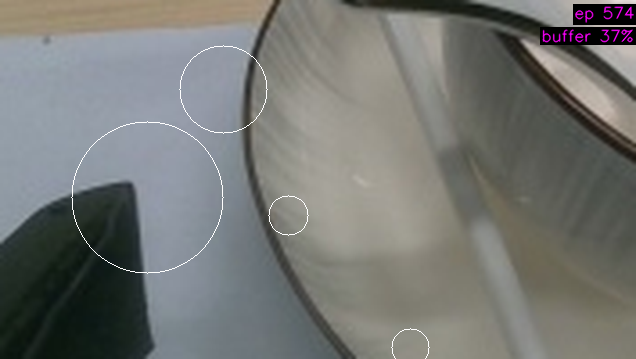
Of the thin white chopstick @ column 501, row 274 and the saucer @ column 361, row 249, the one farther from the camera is the saucer.
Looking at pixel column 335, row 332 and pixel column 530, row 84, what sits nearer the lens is pixel column 530, row 84.
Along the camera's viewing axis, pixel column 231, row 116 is 0.200 m out.
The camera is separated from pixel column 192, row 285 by 0.172 m.
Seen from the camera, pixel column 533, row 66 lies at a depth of 0.113 m.
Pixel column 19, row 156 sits 0.188 m from the camera.
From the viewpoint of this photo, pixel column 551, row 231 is 0.131 m away.
